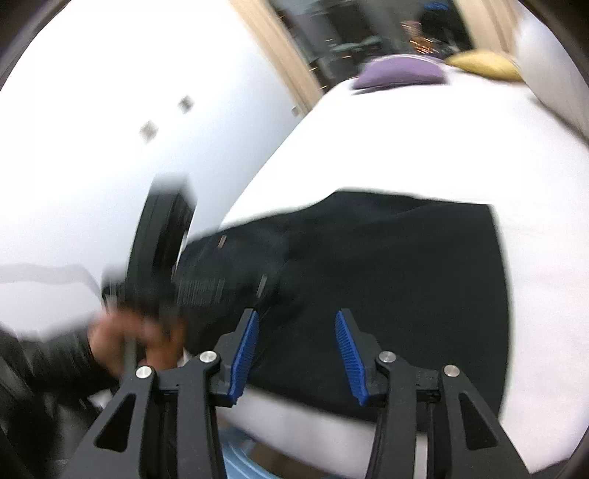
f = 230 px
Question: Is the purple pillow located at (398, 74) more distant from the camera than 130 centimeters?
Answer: no

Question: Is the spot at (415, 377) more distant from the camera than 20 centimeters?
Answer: no

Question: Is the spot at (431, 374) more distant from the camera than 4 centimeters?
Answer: yes

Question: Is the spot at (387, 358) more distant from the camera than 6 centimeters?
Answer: yes

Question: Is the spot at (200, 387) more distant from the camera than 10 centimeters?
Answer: no

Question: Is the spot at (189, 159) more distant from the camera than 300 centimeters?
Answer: no

